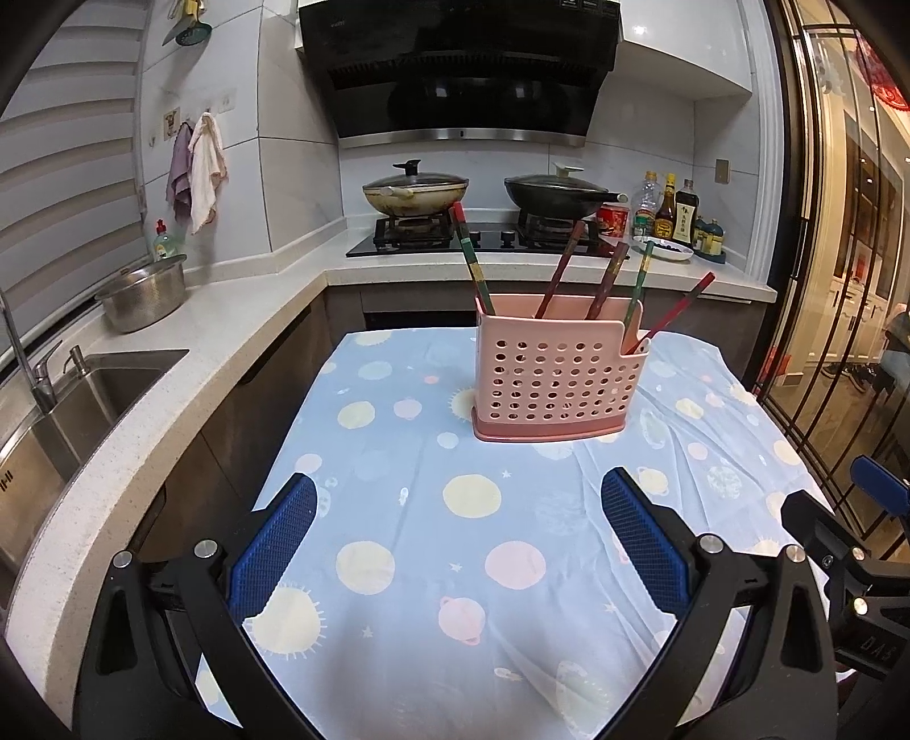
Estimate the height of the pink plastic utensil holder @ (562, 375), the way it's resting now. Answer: 140mm
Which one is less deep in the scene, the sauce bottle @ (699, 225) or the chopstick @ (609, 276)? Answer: the chopstick
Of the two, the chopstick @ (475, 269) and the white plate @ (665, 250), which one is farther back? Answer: the white plate
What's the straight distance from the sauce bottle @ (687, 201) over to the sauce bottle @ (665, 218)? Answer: 124mm
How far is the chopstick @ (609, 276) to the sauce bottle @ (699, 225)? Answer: 1056mm
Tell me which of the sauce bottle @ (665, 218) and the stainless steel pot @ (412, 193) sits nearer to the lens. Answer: the stainless steel pot
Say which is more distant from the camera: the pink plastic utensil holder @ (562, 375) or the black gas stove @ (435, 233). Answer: the black gas stove
